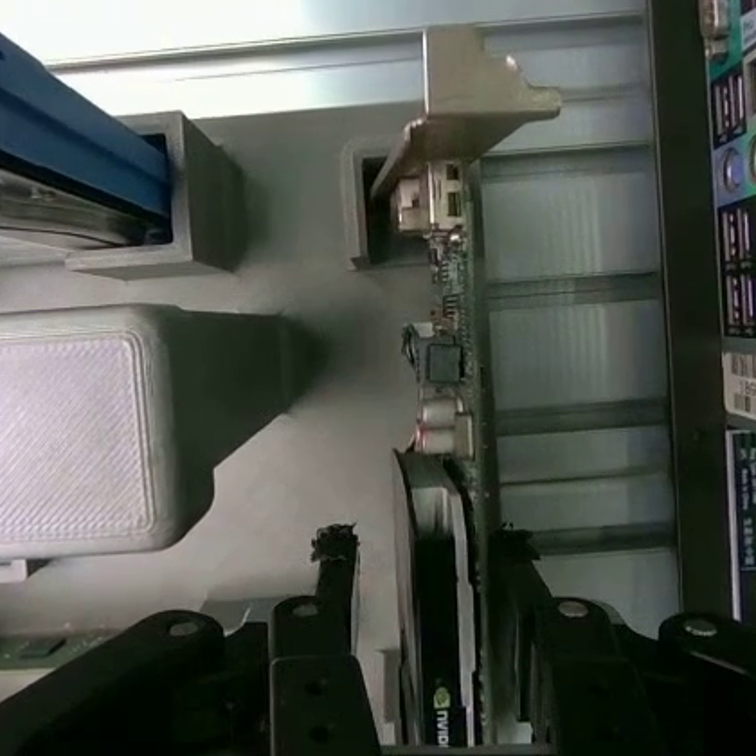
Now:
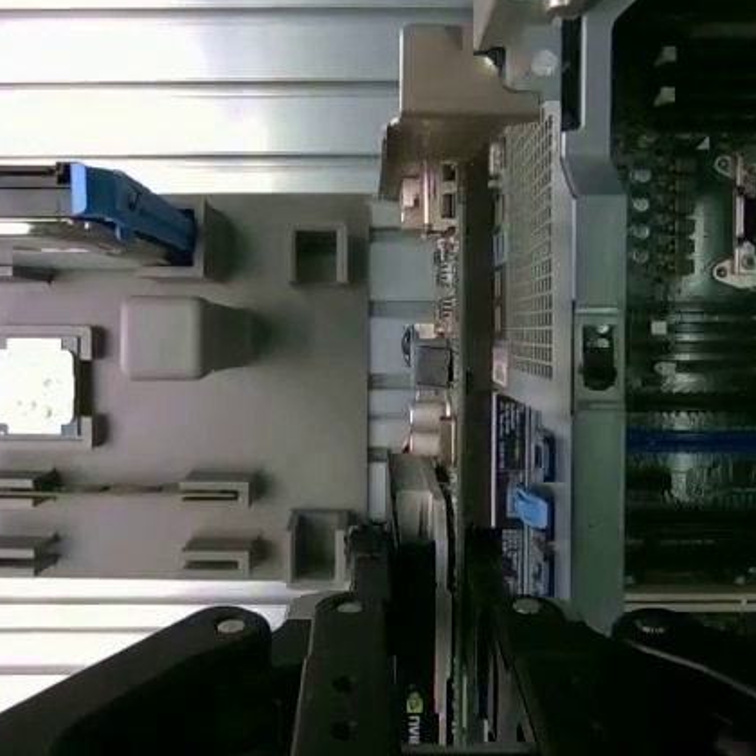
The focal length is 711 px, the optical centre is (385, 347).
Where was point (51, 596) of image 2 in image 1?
out of view
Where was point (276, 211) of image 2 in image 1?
[316, 138]
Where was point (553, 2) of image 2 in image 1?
out of view
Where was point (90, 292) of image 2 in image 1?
[6, 305]
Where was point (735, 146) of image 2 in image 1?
out of view
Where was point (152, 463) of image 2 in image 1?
[137, 589]
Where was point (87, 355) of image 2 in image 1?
hidden
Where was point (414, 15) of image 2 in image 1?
out of view
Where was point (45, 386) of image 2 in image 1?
out of view
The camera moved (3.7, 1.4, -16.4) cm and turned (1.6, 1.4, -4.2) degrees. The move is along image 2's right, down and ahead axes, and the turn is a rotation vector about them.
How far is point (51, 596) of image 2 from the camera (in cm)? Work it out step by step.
Same point in image 1: out of view, so can't triangulate
Depth by eye ≈ 39.1 cm
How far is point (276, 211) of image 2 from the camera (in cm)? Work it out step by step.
Same point in image 1: (316, 138)
Lens distortion: small
Without the rotation = (316, 138) rotated by (-1.6, -1.4, 4.2) degrees = (314, 154)
Disparity in y = 154 - 211 = -57 px
Pixels from centre = 154 - 347 = -193 px
Depth = (focal length * move down - pixels from centre * move ahead) / disparity = (711 * 1.4 - (-193) * (-16.4)) / (-57) = (995.4 - 3165.2) / (-57) = -2169.8 / (-57) = 38.1 cm
